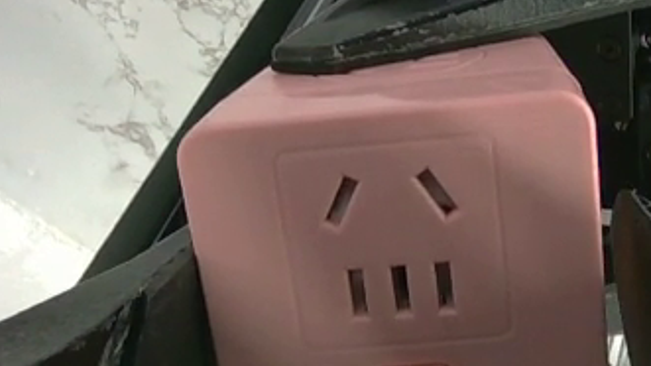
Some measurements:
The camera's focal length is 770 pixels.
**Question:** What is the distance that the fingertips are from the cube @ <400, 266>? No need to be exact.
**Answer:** 4 centimeters

